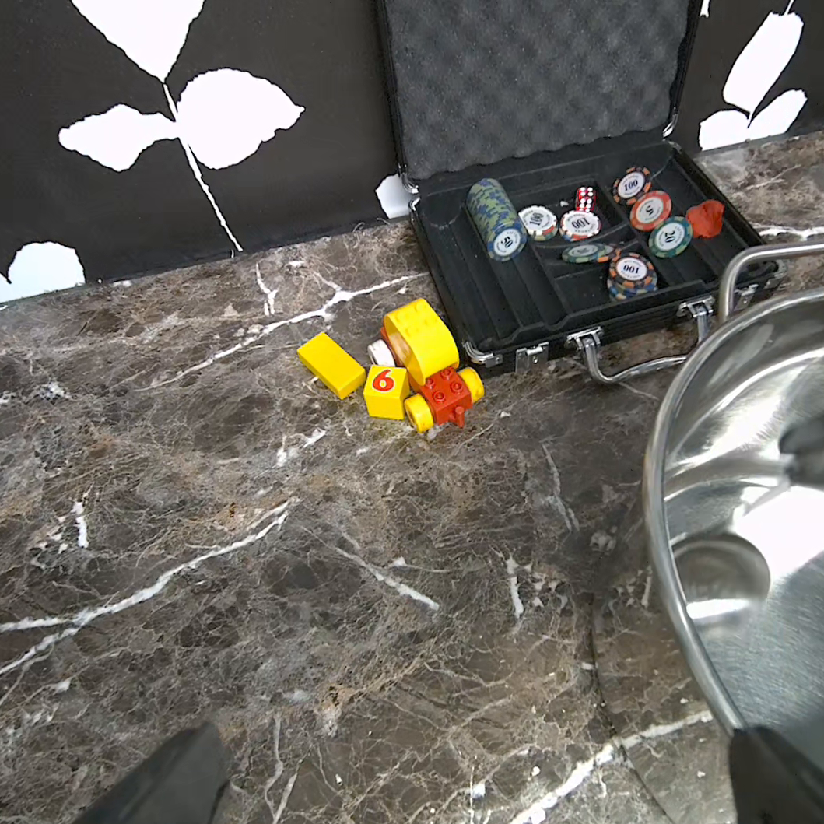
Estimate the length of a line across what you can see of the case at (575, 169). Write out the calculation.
True size ≈ 28.7 cm
Endpoints: (411, 212), (674, 144)
Size in the image = √((674 − 411)² + (212 − 144)²) = 272 px
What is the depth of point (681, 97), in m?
0.540
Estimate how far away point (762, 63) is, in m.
0.582
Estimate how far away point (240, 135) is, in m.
0.480
